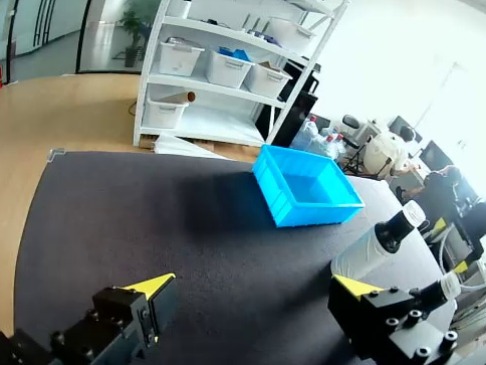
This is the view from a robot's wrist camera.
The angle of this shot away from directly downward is 51 deg.
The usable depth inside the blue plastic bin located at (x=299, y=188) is 6.6 centimeters.
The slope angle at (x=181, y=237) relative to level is 0 deg.
